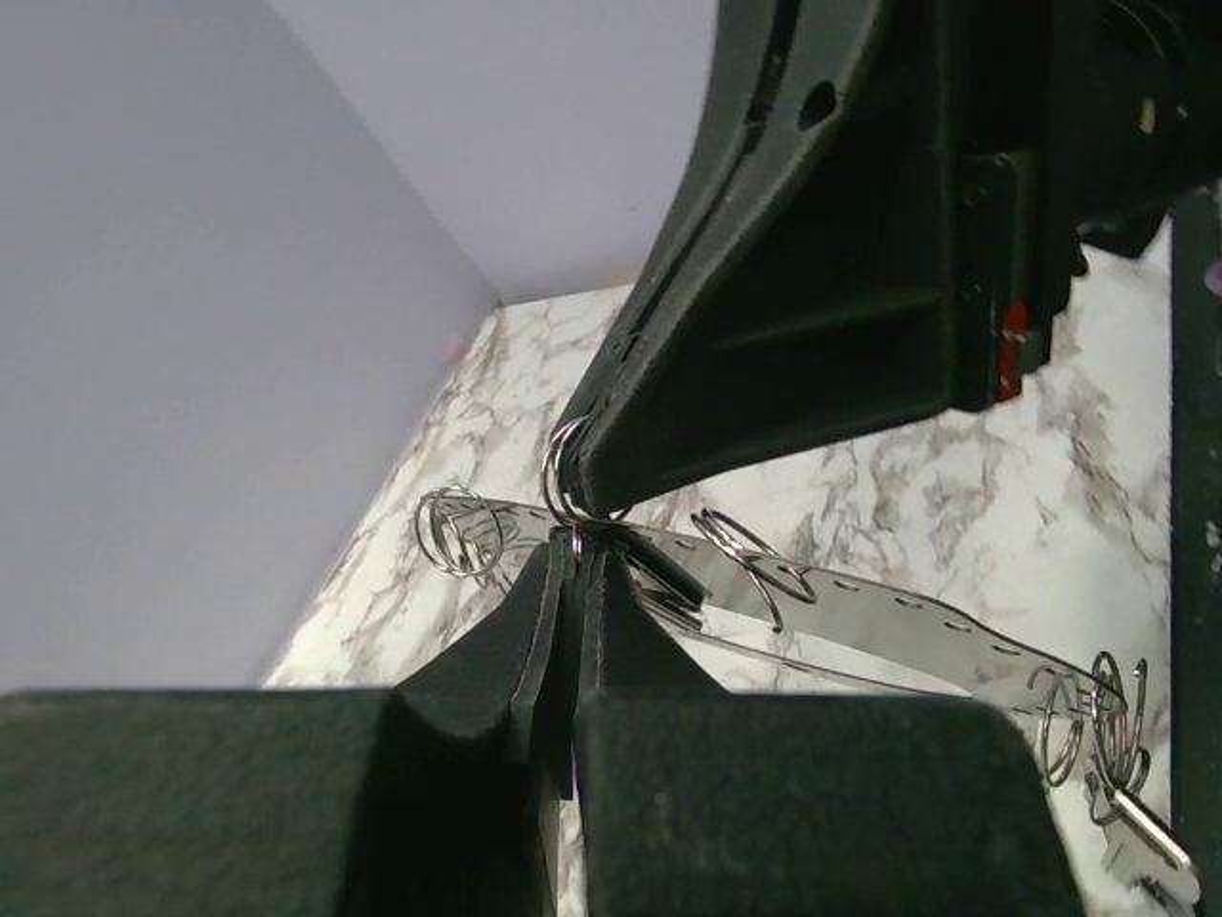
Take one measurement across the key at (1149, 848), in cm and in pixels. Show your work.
True size ≈ 3.2 cm
Endpoints: (1118, 880), (1168, 830)
Size in the image = √((1168 − 1118)² + (880 − 830)²) = 71 px
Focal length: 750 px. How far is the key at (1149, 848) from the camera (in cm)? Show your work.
Distance = focal length × true size ÷ size in the image = 750 × 3.2 ÷ 71 = 33.8 cm
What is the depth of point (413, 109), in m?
0.782
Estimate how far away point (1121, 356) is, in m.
0.484
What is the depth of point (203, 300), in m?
0.682
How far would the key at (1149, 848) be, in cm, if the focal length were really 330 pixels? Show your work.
Distance = focal length × true size ÷ size in the image = 330 × 3.2 ÷ 71 = 14.9 cm
